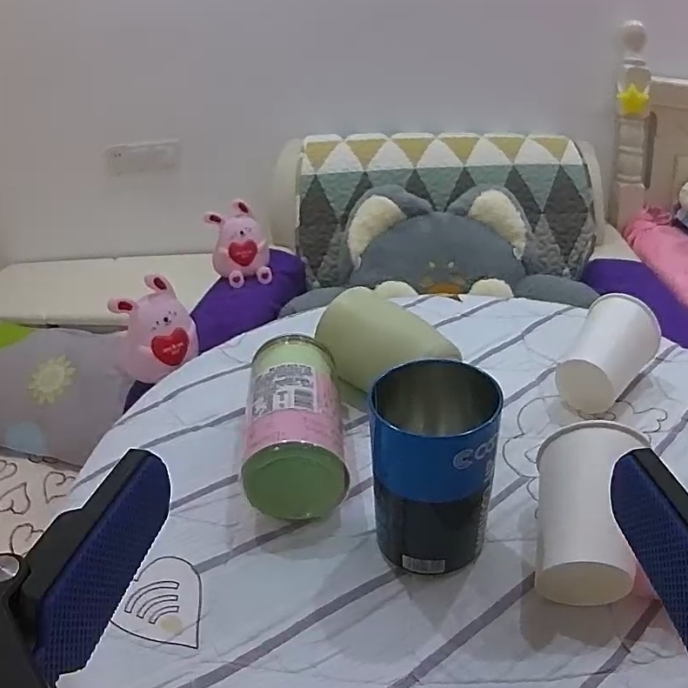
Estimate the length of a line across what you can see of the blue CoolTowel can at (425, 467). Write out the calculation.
Real size ≈ 5.9 cm
Endpoints: (373, 467), (494, 467)
Size in pixels = 494 - 373 = 121 px
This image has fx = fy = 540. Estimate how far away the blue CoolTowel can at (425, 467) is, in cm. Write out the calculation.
Distance from the camera = focal length · real size / size in pixels = 540 · 5.9 / 121 = 26.3 cm
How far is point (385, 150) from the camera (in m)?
1.20
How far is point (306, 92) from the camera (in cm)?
124.4
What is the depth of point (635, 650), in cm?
20.9
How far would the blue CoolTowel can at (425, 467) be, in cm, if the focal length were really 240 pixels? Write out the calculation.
Distance from the camera = focal length · real size / size in pixels = 240 · 5.9 / 121 = 11.7 cm
